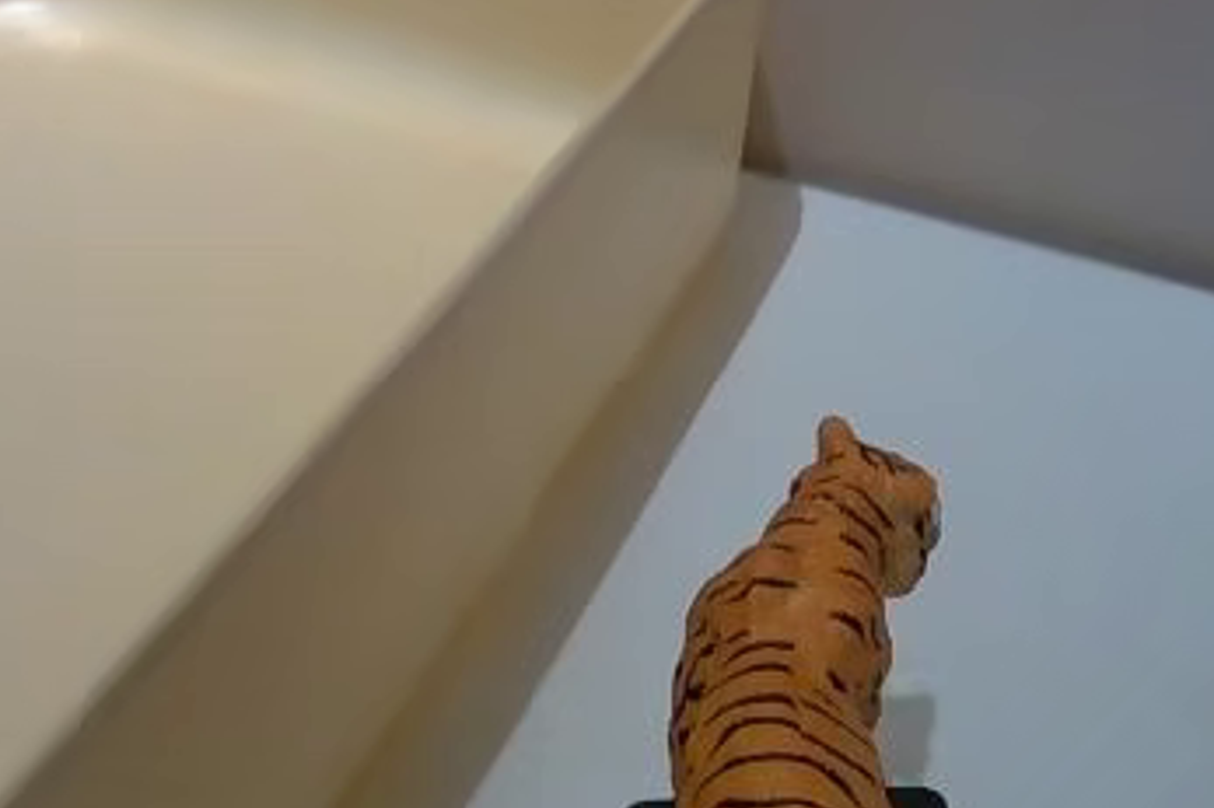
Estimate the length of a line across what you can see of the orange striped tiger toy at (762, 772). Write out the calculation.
Actual span ≈ 2.5 cm
Endpoints: (671, 768), (887, 778)
Span in pixels = √((887 − 671)² + (778 − 768)²) = 216 px
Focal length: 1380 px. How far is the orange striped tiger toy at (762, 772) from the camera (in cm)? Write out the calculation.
Depth = focal length × actual span / span in pixels = 1380 × 2.5 / 216 = 16.0 cm
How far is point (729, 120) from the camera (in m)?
0.284
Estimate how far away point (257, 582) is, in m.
0.157
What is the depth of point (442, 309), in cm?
17.7
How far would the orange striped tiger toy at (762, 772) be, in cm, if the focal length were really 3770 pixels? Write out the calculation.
Depth = focal length × actual span / span in pixels = 3770 × 2.5 / 216 = 43.6 cm
